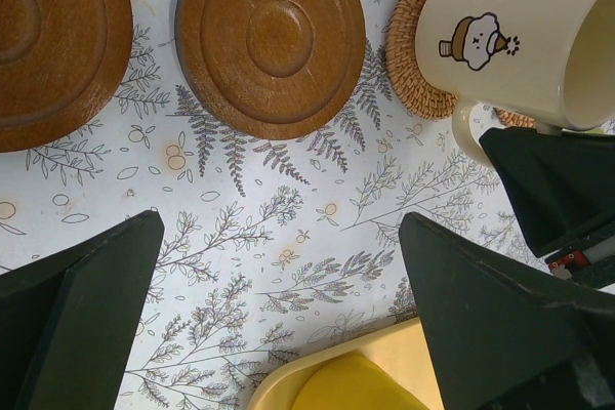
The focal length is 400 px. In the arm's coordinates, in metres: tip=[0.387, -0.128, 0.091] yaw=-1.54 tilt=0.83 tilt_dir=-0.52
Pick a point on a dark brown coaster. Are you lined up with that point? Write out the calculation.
Dark brown coaster: pixel (270, 21)
Spot straight below the gripper: (209, 179)
Offset right in the picture ≈ 0.033 m
Offset up in the picture ≈ 0.084 m
Picture right, in the arm's axes = (cos(yaw), sin(yaw)) = (cos(-1.54), sin(-1.54)) = (0.031, -1.000)
Picture up, in the arm's axes = (-sin(yaw), cos(yaw)) = (1.000, 0.031)
Move = offset right × picture right + offset up × picture up = 0.033 × (0.031, -1.000) + 0.084 × (1.000, 0.031) = (0.085, -0.030) m
New position = tip + move = (0.387, -0.128) + (0.085, -0.030) = (0.472, -0.158) m
Length of the move = √(0.085² + (-0.030)²) = 0.090 m
Lined up (within 0.02 m)? 0.090 ≥ 0.02, so no
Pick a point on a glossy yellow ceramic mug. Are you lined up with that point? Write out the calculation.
Glossy yellow ceramic mug: pixel (516, 38)
Spot straight below the gripper: (209, 179)
Offset right in the picture ≈ 0.128 m
Offset up in the picture ≈ 0.074 m
Picture right, in the arm's axes = (cos(yaw), sin(yaw)) = (cos(-1.54), sin(-1.54)) = (0.031, -1.000)
Picture up, in the arm's axes = (-sin(yaw), cos(yaw)) = (1.000, 0.031)
Move = offset right × picture right + offset up × picture up = 0.128 × (0.031, -1.000) + 0.074 × (1.000, 0.031) = (0.078, -0.126) m
New position = tip + move = (0.387, -0.128) + (0.078, -0.126) = (0.465, -0.254) m
Length of the move = √(0.078² + (-0.126)²) = 0.148 m
Lined up (within 0.02 m)? 0.148 ≥ 0.02, so no
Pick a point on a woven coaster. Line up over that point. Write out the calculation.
Woven coaster: pixel (426, 101)
Spot straight below the gripper: (209, 179)
Offset right in the picture ≈ 0.154 m
Offset up in the picture ≈ 0.041 m
Picture right, in the arm's axes = (cos(yaw), sin(yaw)) = (cos(-1.54), sin(-1.54)) = (0.031, -1.000)
Picture up, in the arm's axes = (-sin(yaw), cos(yaw)) = (1.000, 0.031)
Move = offset right × picture right + offset up × picture up = 0.154 × (0.031, -1.000) + 0.041 × (1.000, 0.031) = (0.046, -0.153) m
New position = tip + move = (0.387, -0.128) + (0.046, -0.153) = (0.433, -0.281) m
Length of the move = √(0.046² + (-0.153)²) = 0.160 m
Already lined up (within 0.02 m)? 0.160 ≥ 0.02, so no
